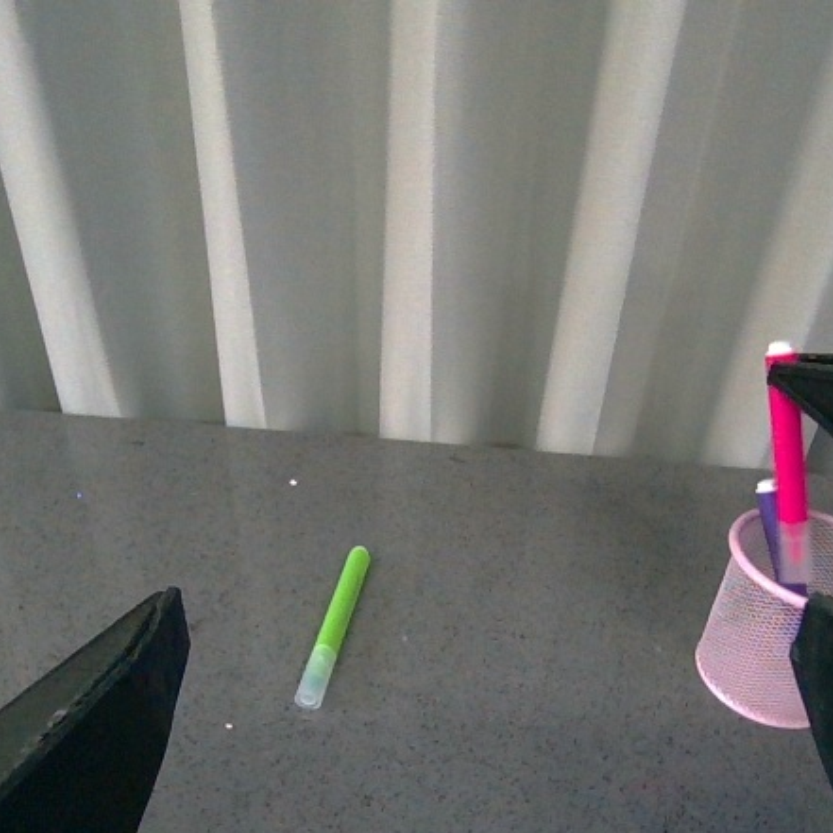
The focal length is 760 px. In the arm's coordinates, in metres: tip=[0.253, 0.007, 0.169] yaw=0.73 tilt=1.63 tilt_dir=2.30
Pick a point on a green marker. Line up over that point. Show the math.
Green marker: pixel (308, 697)
Spot straight below the gripper: below the image
Offset right in the image ≈ -0.062 m
Offset up in the image ≈ 0.242 m
Image right, in the arm's axes = (cos(yaw), sin(yaw)) = (cos(0.73), sin(0.73)) = (0.745, 0.667)
Image up, in the arm's axes = (-sin(yaw), cos(yaw)) = (-0.667, 0.745)
Move = offset right × image right + offset up × image up = -0.062 × (0.745, 0.667) + 0.242 × (-0.667, 0.745) = (-0.208, 0.139) m
Target = tip + move = (0.253, 0.007) + (-0.208, 0.139) = (0.045, 0.146) m
Length of the move = √((-0.208)² + 0.139²) = 0.250 m
Lined up to begin with (within 0.02 m)? 0.250 ≥ 0.02, so no
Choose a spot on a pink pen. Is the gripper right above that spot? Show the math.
Pink pen: pixel (782, 410)
Spot straight below the gripper: below the image
Offset right in the image ≈ 0.177 m
Offset up in the image ≈ 0.267 m
Image right, in the arm's axes = (cos(yaw), sin(yaw)) = (cos(0.73), sin(0.73)) = (0.745, 0.667)
Image up, in the arm's axes = (-sin(yaw), cos(yaw)) = (-0.667, 0.745)
Move = offset right × image right + offset up × image up = 0.177 × (0.745, 0.667) + 0.267 × (-0.667, 0.745) = (-0.046, 0.317) m
Target = tip + move = (0.253, 0.007) + (-0.046, 0.317) = (0.207, 0.324) m
Length of the move = √((-0.046)² + 0.317²) = 0.320 m
Lined up (within 0.02 m)? 0.320 ≥ 0.02, so no
